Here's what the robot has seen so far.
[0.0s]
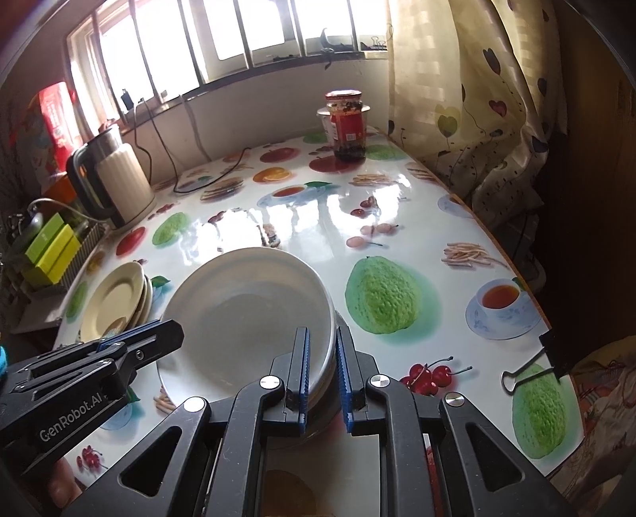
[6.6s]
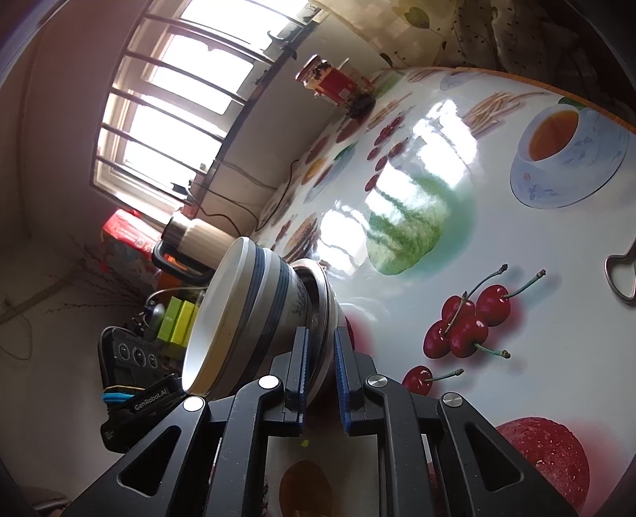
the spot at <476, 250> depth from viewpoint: 10.6 cm.
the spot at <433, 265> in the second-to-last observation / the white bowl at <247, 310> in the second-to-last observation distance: 19.4 cm.
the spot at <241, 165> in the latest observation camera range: 68.0 cm.
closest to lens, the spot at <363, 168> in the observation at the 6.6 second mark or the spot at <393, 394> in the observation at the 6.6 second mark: The spot at <393, 394> in the observation at the 6.6 second mark.
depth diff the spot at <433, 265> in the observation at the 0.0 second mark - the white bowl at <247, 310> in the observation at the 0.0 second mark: 8.5 cm.
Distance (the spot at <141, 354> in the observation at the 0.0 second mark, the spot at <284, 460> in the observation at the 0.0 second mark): 12.9 cm.
